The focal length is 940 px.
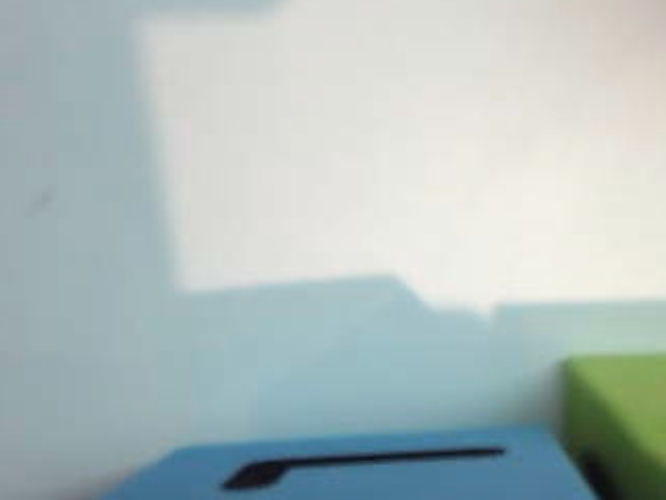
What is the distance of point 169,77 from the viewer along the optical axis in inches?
5.26

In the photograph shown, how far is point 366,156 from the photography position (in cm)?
13.4

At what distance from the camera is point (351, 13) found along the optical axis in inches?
5.21

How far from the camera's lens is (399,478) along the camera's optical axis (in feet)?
0.305

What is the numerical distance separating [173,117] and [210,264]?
21 millimetres

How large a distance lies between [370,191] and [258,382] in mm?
32

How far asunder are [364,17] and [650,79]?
1.63 inches

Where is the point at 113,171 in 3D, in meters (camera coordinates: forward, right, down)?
(0.135, -0.030, -0.011)

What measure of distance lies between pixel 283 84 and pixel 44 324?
0.047 m

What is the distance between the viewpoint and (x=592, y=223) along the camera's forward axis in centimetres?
13.4

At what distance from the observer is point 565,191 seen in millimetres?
134

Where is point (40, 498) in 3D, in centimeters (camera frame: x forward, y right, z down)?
(14.0, -4.2, 3.6)

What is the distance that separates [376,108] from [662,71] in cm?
4.1

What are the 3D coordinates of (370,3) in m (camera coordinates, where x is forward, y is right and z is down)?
(0.132, 0.005, -0.034)

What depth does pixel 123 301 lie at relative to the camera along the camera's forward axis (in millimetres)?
137

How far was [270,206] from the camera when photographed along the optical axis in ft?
0.443

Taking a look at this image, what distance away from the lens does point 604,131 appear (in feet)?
0.437

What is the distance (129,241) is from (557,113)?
63mm
